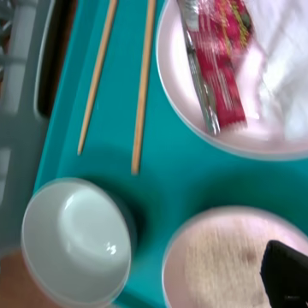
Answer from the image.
> distance left right from fingers to the tissue located at (302, 51)? Tell me briefly.
Roughly 0.134 m right for the tissue located at (302, 51).
> How far ahead of the fingertips, along the approach axis, is the tissue located at (302, 51)? Tell me briefly.
0.155 m forward.
